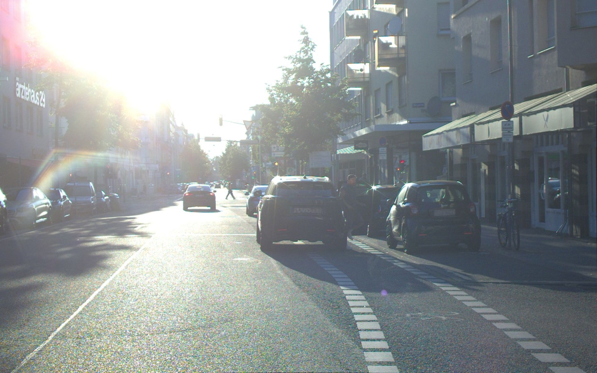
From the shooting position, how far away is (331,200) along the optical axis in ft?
74.9

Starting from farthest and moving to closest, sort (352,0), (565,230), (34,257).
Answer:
(352,0)
(565,230)
(34,257)

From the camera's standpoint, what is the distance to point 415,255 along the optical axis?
22.6 metres

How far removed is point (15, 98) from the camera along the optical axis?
5708 centimetres

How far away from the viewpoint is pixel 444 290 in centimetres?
1554

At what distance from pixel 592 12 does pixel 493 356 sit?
16.1m

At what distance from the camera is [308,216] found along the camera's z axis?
22.9 m

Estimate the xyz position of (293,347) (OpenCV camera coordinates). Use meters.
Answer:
(-0.03, 1.54, 10.07)

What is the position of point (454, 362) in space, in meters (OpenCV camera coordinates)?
(1.36, 1.54, 9.17)

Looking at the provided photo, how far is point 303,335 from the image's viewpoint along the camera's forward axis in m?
10.9

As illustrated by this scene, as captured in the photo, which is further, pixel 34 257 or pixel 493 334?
pixel 34 257

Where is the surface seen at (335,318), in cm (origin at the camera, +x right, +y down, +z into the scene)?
(44, 154, 1218)

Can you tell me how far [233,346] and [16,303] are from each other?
4.75m

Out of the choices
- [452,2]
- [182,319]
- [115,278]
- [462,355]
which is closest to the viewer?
[462,355]

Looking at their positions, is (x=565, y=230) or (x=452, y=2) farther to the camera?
(x=452, y=2)

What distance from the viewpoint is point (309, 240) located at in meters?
23.8

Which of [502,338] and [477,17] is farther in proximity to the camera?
[477,17]

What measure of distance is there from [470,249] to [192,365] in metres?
15.6

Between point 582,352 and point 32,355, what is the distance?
4.98 metres

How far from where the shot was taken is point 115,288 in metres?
15.3

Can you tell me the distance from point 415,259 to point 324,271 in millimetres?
3789

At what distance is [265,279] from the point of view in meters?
16.8

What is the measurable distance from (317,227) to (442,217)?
2675 mm
